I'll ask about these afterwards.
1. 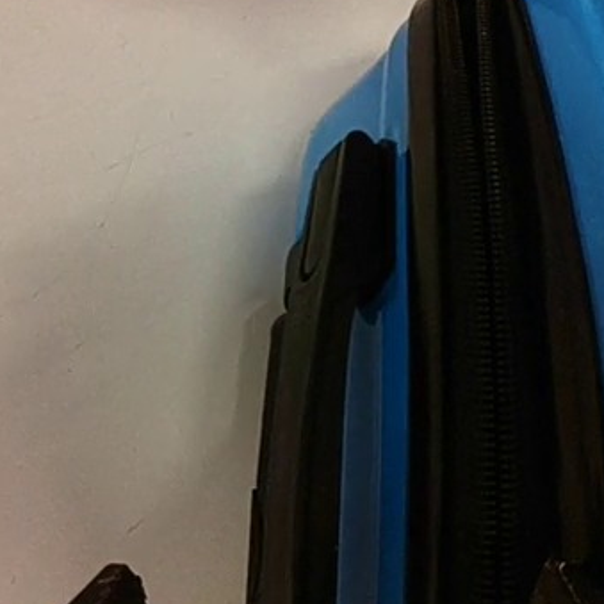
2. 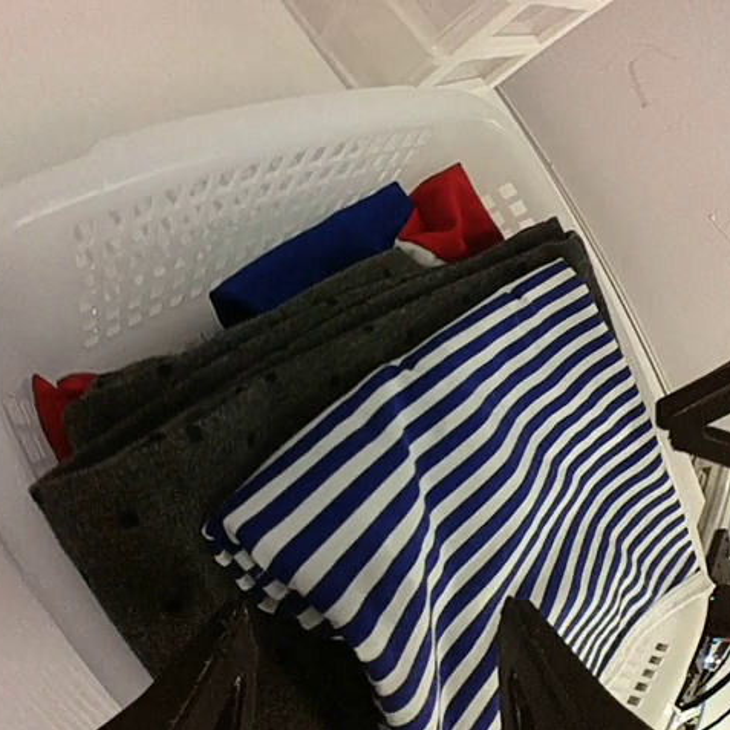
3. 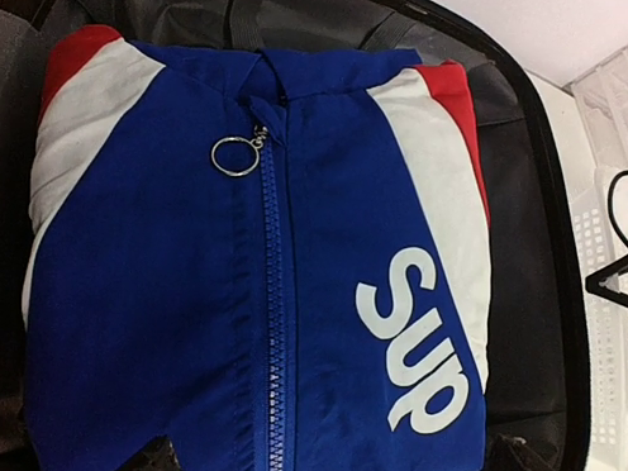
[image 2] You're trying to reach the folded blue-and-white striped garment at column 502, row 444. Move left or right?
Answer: right
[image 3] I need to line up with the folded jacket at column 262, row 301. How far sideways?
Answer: 0.029 m left
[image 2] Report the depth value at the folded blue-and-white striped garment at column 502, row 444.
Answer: 0.168 m
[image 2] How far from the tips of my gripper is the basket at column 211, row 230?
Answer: 0.154 m
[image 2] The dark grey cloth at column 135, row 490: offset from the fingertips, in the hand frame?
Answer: 0.051 m left / 0.020 m up / 0.017 m forward
